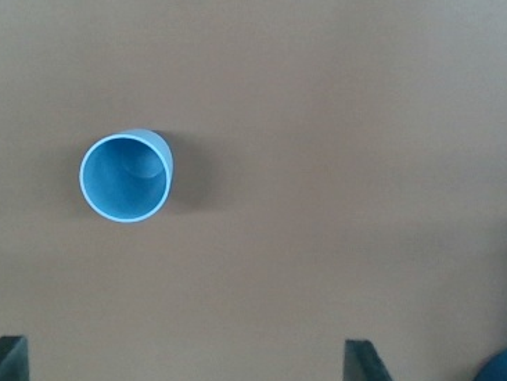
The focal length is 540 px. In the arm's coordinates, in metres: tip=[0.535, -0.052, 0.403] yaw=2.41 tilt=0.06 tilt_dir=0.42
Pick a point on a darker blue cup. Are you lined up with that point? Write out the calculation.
Darker blue cup: at (126, 178)
Where the gripper would land: (221, 149)
Gap right in the image ~ -0.098 m
Gap up in the image ~ -0.027 m
Image right, in the arm's axes = (cos(yaw), sin(yaw)) = (cos(2.41), sin(2.41)) = (-0.744, 0.668)
Image up, in the arm's axes = (-sin(yaw), cos(yaw)) = (-0.668, -0.744)
Move = gap right * image right + gap up * image up = -0.098 * (-0.744, 0.668) + (-0.027) * (-0.668, -0.744) = (0.091, -0.045) m
Goal = tip + move = (0.535, -0.052) + (0.091, -0.045) = (0.626, -0.097) m
Length of the move = sqrt(0.091**2 + (-0.045)**2) = 0.102 m
Lined up (within 0.02 m)? 0.102 >= 0.02, so no
